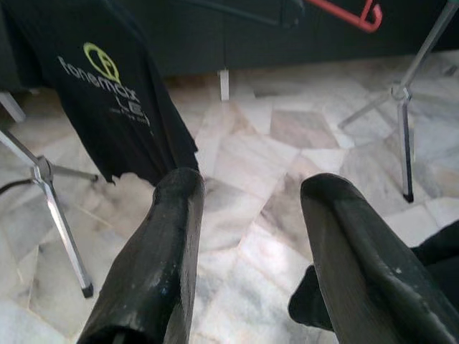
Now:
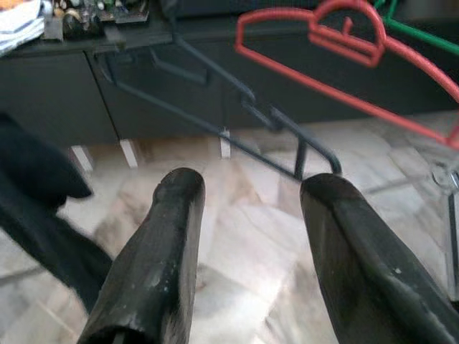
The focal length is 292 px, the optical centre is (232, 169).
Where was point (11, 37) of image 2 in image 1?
out of view
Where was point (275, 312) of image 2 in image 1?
[268, 207]
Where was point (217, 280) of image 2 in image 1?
[221, 187]
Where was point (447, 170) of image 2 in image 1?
[401, 85]
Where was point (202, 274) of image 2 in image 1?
[209, 183]
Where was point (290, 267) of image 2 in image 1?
[280, 177]
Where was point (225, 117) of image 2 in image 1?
[225, 57]
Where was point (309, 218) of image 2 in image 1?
on the gripper
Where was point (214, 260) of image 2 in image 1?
[218, 174]
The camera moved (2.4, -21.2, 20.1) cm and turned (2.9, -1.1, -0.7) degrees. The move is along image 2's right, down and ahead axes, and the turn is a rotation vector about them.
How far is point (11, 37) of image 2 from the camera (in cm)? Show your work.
Same point in image 1: out of view, so can't triangulate
Depth ≈ 78.6 cm
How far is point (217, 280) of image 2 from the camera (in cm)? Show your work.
Same point in image 1: (221, 187)
Lens distortion: small
Corrected for the turn = (221, 187) rotated by (-2.9, 1.1, 0.7) degrees = (226, 202)
Parallax in y = 202 - 280 = -78 px
Pixels from centre = 202 - 169 = 33 px
Depth = (focal length * move down - pixels from centre * move ahead) / parallax = (292 * (-21.2) - 33 * 20.1) / (-78) = (-6190.4 - 663.3) / (-78) = -6853.7 / (-78) = 87.9 cm
